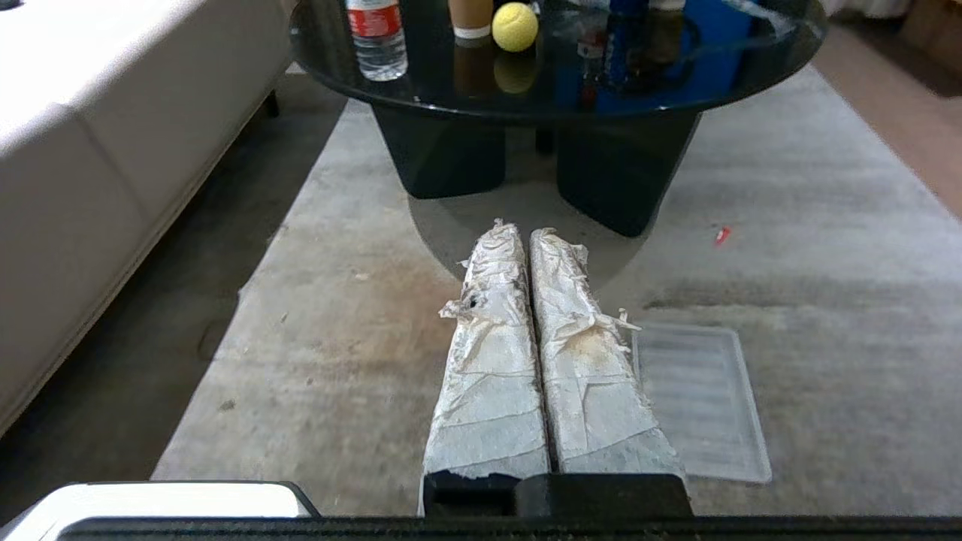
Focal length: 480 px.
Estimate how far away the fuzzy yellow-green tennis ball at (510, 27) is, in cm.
68.9
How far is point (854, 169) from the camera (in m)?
1.191
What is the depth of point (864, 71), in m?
1.535
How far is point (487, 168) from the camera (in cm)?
113.6
